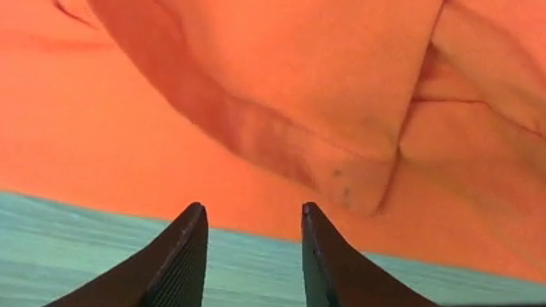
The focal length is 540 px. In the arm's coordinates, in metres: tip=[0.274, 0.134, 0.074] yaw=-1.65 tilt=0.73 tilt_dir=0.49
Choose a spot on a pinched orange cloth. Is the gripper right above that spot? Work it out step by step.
Pinched orange cloth: at (400, 21)
Where the gripper would land: (321, 159)
Error right in the picture ≈ 0.027 m
Error up in the picture ≈ 0.050 m
Picture right, in the arm's axes = (cos(yaw), sin(yaw)) = (cos(-1.65), sin(-1.65)) = (-0.079, -0.997)
Picture up, in the arm's axes = (-sin(yaw), cos(yaw)) = (0.997, -0.079)
Move = error right × picture right + error up × picture up = 0.027 × (-0.079, -0.997) + 0.050 × (0.997, -0.079) = (0.048, -0.031) m
Goal = tip + move = (0.274, 0.134) + (0.048, -0.031) = (0.322, 0.103) m
Length of the move = √(0.048² + (-0.031)²) = 0.057 m
Lined up (within 0.02 m)? 0.057 ≥ 0.02, so no
